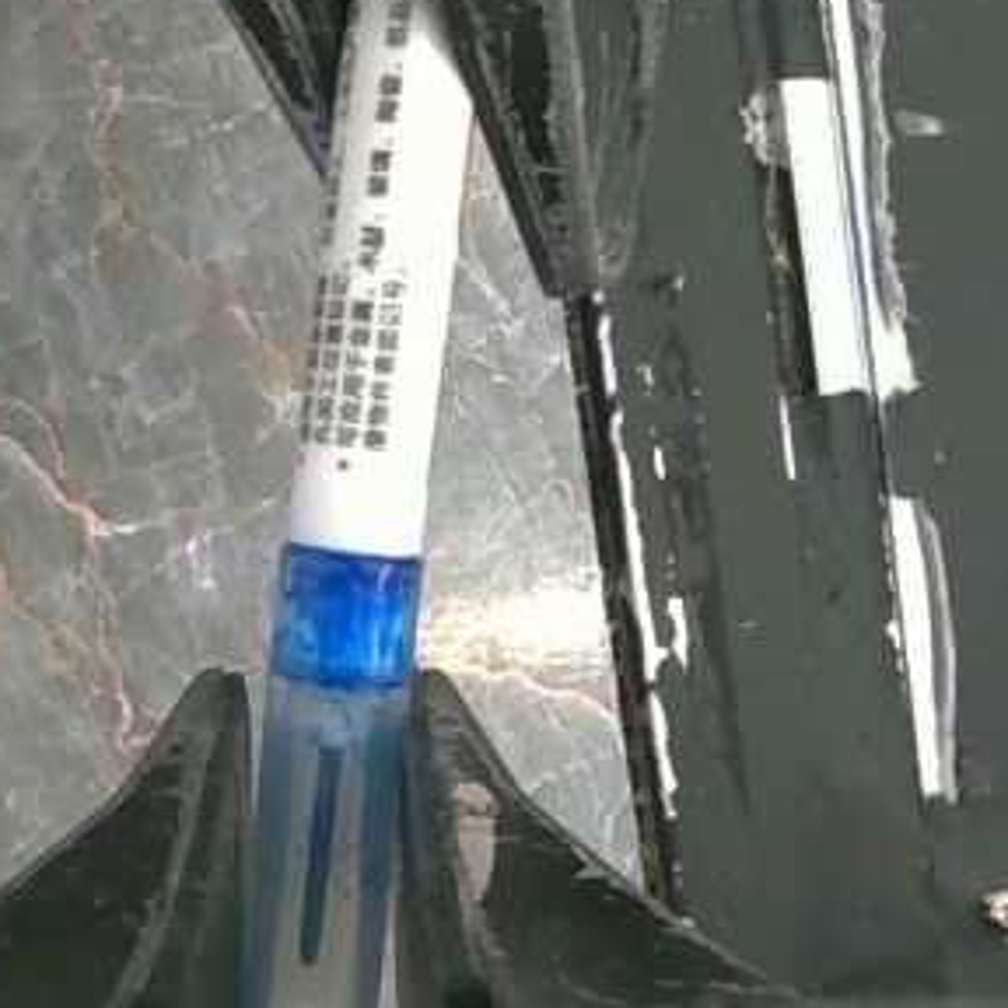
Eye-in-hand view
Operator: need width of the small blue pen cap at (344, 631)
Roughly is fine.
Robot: 1 centimeter
